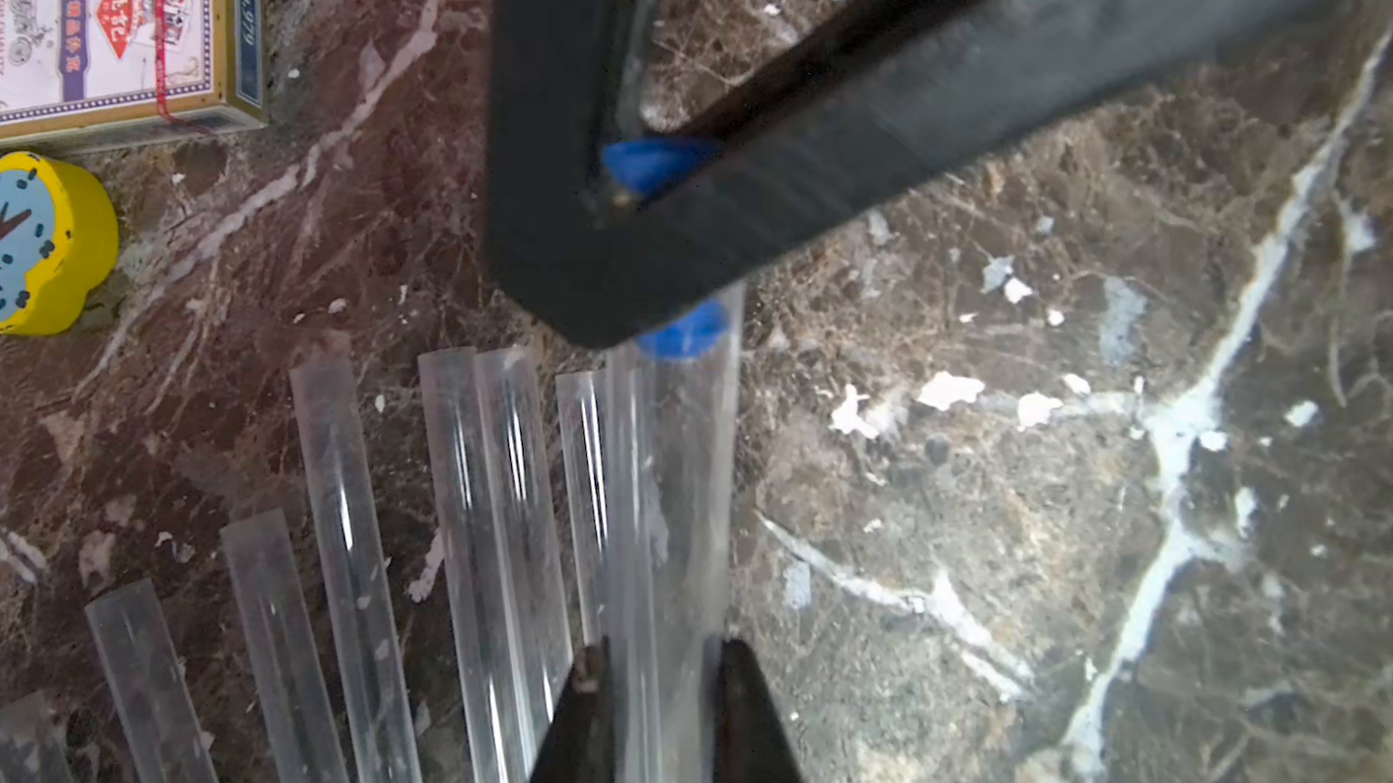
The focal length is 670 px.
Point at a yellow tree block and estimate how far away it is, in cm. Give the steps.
Position in the image: (17, 259)
Edges: (9, 334), (16, 151)
Apparent size = √((16 - 9)² + (334 - 151)²) = 183 px
Real size ≈ 4.9 cm
Depth = focal length · real size / apparent size = 670 · 4.9 / 183 = 17.9 cm
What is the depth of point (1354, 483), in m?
0.151
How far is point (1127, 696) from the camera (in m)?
0.154
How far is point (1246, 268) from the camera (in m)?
0.158
